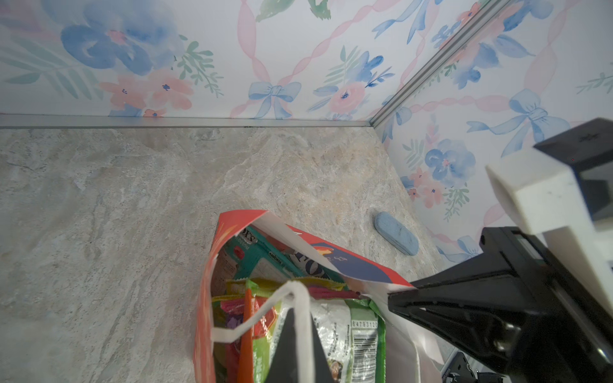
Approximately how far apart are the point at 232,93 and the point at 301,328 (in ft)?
1.699

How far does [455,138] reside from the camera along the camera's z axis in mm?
700

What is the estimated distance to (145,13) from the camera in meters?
0.310

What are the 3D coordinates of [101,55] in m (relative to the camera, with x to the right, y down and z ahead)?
(-0.306, -0.203, 0.328)

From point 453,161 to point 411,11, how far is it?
0.439 metres

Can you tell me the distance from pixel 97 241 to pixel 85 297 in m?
0.074

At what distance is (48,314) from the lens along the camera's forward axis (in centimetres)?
27.0

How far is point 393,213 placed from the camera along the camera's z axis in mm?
700

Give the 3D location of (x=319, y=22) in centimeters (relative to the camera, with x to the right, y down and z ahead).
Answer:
(3.7, -32.9, 43.4)

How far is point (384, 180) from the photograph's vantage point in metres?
0.750

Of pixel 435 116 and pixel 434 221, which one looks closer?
pixel 435 116

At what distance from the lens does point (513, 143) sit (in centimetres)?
59.3

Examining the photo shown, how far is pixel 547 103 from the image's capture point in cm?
53.4

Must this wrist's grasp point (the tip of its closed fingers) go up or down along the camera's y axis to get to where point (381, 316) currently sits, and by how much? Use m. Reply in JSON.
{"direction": "down", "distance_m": 0.055}

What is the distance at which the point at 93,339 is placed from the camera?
28.0 cm

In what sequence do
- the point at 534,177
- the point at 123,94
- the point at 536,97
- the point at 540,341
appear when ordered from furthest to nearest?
the point at 536,97 > the point at 123,94 > the point at 540,341 > the point at 534,177

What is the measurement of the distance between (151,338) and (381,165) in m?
0.746

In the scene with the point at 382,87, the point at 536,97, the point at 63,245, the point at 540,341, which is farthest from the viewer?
the point at 382,87

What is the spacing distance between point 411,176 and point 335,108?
1.294ft

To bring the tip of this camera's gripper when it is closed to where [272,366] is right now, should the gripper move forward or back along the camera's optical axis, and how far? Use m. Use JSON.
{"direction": "back", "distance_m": 0.031}

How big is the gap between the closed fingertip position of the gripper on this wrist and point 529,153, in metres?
0.135

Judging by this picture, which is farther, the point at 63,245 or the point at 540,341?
the point at 63,245

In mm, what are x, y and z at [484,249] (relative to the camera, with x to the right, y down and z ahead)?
(142, 39, 167)

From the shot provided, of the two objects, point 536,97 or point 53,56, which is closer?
point 53,56

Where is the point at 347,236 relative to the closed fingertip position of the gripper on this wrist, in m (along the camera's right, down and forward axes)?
(0.121, 0.048, 0.471)

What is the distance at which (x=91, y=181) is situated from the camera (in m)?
0.346

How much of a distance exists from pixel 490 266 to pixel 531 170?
0.075 m
